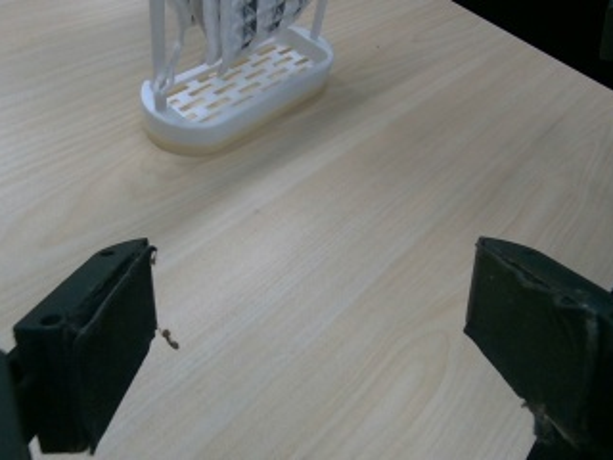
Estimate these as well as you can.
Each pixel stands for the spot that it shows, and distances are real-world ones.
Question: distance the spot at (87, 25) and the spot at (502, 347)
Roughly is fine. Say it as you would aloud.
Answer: Three hundred eighty-three millimetres.

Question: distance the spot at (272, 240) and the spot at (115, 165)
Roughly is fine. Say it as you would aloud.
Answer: One hundred ten millimetres.

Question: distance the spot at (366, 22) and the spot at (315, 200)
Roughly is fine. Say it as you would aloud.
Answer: Two hundred sixty millimetres.

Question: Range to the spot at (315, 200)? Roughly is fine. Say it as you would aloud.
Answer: Two hundred seventy-three millimetres.

